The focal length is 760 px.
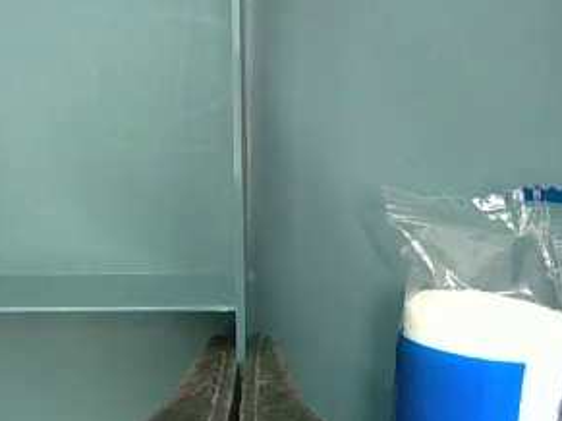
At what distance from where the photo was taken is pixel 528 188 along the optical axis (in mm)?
143

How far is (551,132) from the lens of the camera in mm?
143

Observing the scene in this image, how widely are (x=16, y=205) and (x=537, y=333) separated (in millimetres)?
96

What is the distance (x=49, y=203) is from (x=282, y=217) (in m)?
0.044

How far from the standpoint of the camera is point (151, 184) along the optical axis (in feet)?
0.472

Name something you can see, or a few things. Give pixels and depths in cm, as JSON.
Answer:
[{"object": "wrapped blue-and-white roll", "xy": [503, 342], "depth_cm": 11.9}]

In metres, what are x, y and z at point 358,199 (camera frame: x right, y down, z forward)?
(0.015, -0.002, 0.144)

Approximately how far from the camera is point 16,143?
0.142 meters

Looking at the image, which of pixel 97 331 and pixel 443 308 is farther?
pixel 97 331

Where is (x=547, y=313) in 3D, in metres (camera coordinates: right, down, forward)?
(0.043, 0.017, 0.122)

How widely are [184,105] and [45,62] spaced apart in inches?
1.05

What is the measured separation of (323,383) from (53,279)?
5.6 centimetres

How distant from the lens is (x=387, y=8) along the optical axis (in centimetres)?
14.0

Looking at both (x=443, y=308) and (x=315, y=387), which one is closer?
(x=443, y=308)

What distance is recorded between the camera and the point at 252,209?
144 mm

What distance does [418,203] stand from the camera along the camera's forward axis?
0.446 ft

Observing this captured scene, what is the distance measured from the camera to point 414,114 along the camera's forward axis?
0.142m

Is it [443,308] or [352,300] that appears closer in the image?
[443,308]
